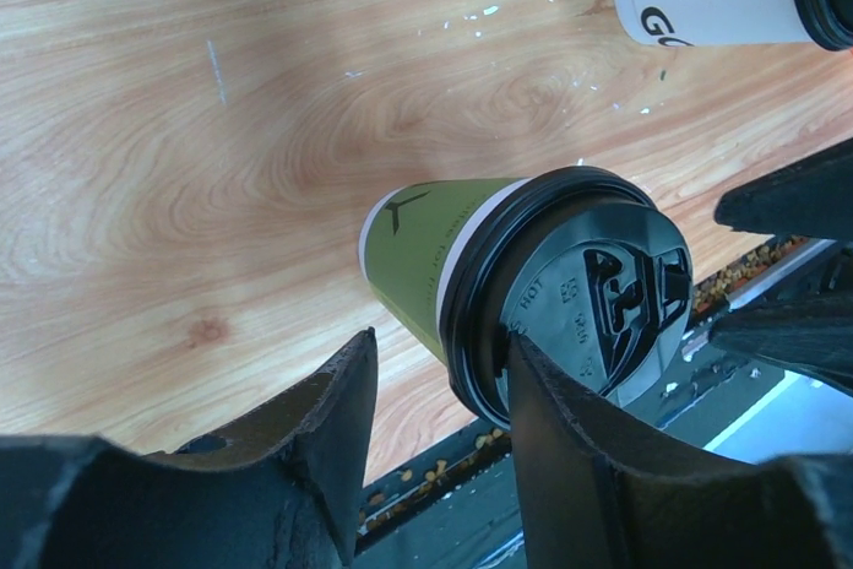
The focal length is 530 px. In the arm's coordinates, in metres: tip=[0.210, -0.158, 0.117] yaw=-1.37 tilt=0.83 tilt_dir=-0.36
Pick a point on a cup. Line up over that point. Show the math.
Cup: at (836, 14)
Going straight down, the gripper lands at: (441, 341)
Error right in the image ≈ 0.180 m
Error up in the image ≈ 0.111 m
Image right, in the arm's axes = (cos(yaw), sin(yaw)) = (cos(-1.37), sin(-1.37)) = (0.199, -0.980)
Image up, in the arm's axes = (-sin(yaw), cos(yaw)) = (0.980, 0.199)
Move = error right × image right + error up × image up = 0.180 × (0.199, -0.980) + 0.111 × (0.980, 0.199) = (0.145, -0.154) m
Goal = tip + move = (0.210, -0.158) + (0.145, -0.154) = (0.355, -0.312) m
Distance to move = √(0.145² + (-0.154)²) = 0.212 m
Lined up before moving (within 0.02 m)? 0.212 ≥ 0.02, so no
